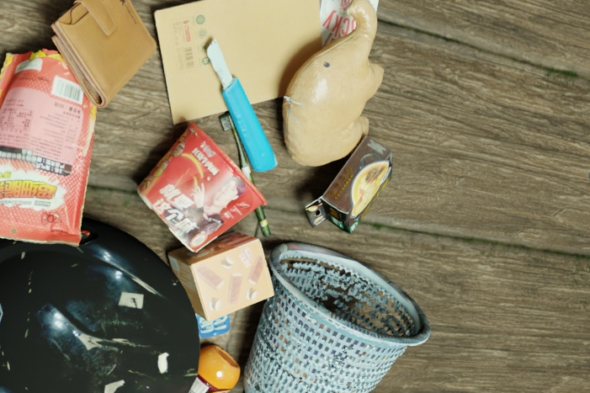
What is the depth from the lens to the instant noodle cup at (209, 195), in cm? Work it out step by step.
Edge pixels: (188, 123), (262, 205)
Real size parallel to the image plane: about 13.5 cm
Size in the image = sqrt((262 - 188)^2 + (205 - 123)^2) = 110 px
Focal length: about 770 px
Distance from the camera = focal length * real size / size in the image = 770 * 13.5 / 110 = 94.5 cm
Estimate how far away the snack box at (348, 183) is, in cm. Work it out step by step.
Edge pixels: (382, 145), (314, 226)
Real size parallel to the image plane: about 14.3 cm
Size in the image = sqrt((382 - 314)^2 + (226 - 145)^2) = 106 px
Distance from the camera = focal length * real size / size in the image = 770 * 14.3 / 106 = 103.9 cm
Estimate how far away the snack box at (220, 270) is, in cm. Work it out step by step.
Edge pixels: (177, 278), (263, 249)
Real size parallel to the image plane: about 11.4 cm
Size in the image = sqrt((263 - 177)^2 + (278 - 249)^2) = 91 px
Distance from the camera = focal length * real size / size in the image = 770 * 11.4 / 91 = 96.5 cm
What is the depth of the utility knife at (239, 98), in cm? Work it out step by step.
Edge pixels: (209, 42), (267, 171)
Real size parallel to the image plane: about 17.8 cm
Size in the image = sqrt((267 - 209)^2 + (171 - 42)^2) = 141 px
Distance from the camera = focal length * real size / size in the image = 770 * 17.8 / 141 = 97.2 cm
